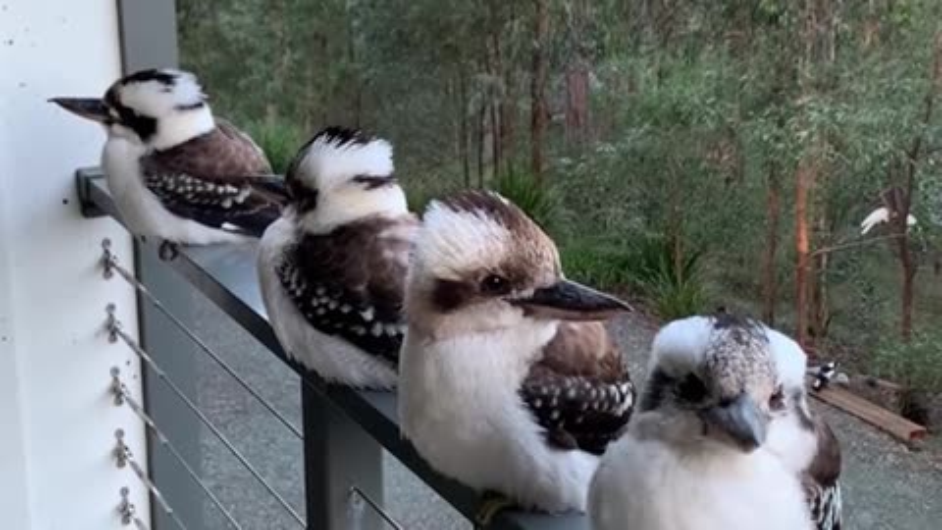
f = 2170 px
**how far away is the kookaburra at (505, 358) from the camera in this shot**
Seen from the camera, the kookaburra at (505, 358) lies at a depth of 177.3 centimeters.

